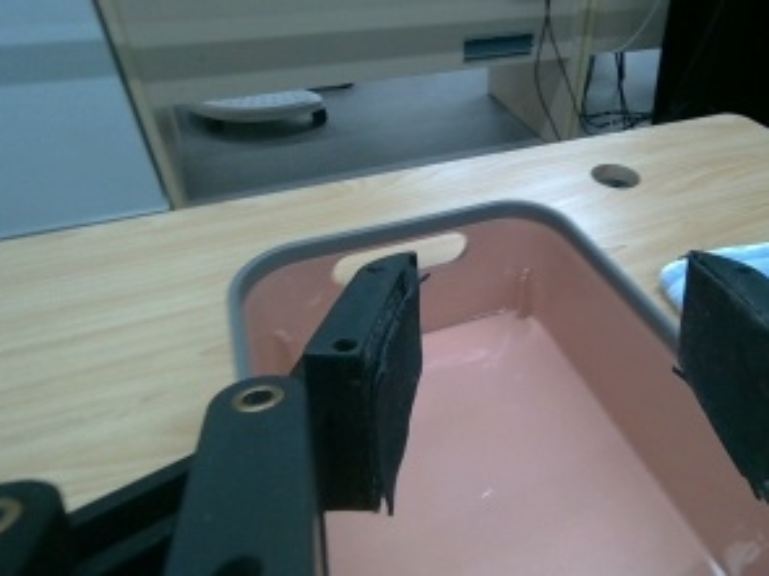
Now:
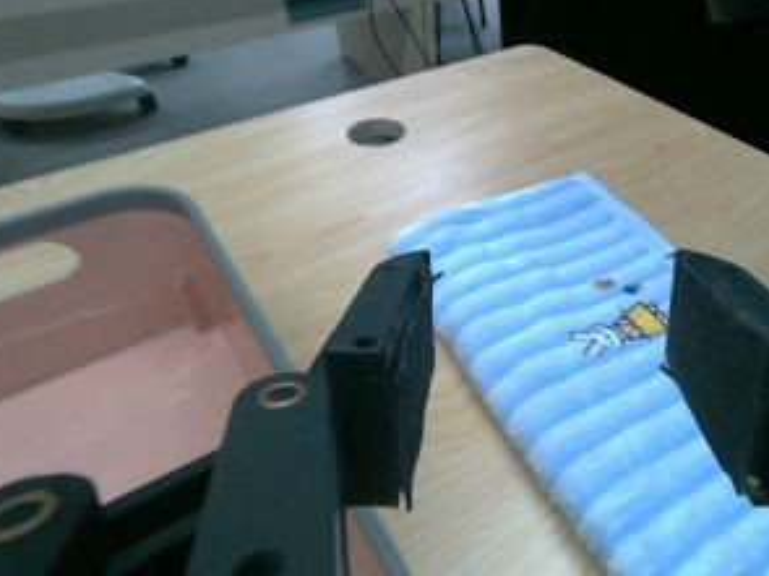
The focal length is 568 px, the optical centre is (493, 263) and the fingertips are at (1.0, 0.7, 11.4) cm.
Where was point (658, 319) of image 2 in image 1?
out of view
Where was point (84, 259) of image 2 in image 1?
[466, 249]
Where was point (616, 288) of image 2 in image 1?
out of view
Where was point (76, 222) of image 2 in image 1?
[479, 221]
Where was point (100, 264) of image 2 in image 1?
[476, 254]
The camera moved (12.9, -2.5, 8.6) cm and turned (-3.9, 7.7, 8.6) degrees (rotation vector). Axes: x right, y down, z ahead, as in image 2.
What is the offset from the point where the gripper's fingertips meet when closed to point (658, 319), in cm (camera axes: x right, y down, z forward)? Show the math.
Match in image 1: out of view, so can't triangulate
Depth by eye ≈ 31.2 cm
Right of the camera = (x - centre x) * depth / focal length = (658 - 493) * 31.2 / 568 = 9.1 cm
Down from the camera = (y - centre y) * depth / focal length = (319 - 263) * 31.2 / 568 = 3.1 cm
Offset = (right, down, depth) - fingertips = (9.1, 3.1, 31.2) - (1.0, 0.7, 11.4) = (8.1, 2.4, 19.8) cm
Between the fingers? no
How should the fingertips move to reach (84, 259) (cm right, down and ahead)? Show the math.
Match in image 1: (466, 249)
Lens distortion: small
Corrected for the turn = (466, 249) rotated by (3.9, -7.7, -8.6) degrees = (384, 220)
Disparity in x = 384 - 84 = 300 px
Pixels from centre = 384 - 493 = -109 px
Depth = (focal length * move right - pixels from centre * move ahead) / disparity = (568 * 12.9 - (-109) * 8.6) / 300 = (7327.2 - (-937.4)) / 300 = 8264.6 / 300 = 27.5 cm
Right of the camera ≈ -20.0 cm
Down from the camera ≈ -0.2 cm
Offset = (right, down, depth) - fingertips = (-20.0, -0.2, 27.5) - (1.0, 0.7, 11.4) = (-21.0, -0.9, 16.1) cm
Between the fingers? no
